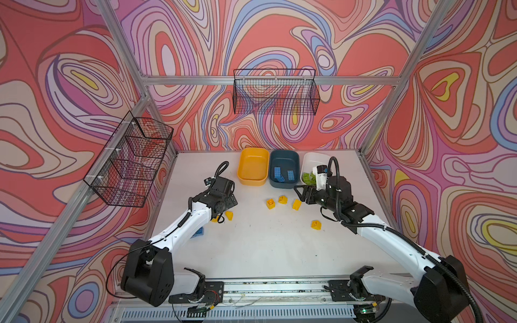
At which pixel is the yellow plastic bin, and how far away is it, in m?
(252, 170), 1.129 m
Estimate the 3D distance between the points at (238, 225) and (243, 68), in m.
0.730
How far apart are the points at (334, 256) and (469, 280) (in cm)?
41.4
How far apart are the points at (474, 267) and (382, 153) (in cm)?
62.3
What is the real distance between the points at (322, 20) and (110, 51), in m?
0.843
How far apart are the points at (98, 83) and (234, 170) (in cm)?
67.9
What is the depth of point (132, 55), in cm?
84.4
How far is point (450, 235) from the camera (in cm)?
69.8
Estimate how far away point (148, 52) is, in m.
0.852
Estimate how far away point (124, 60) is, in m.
0.832
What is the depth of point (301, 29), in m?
0.811
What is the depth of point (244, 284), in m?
0.777
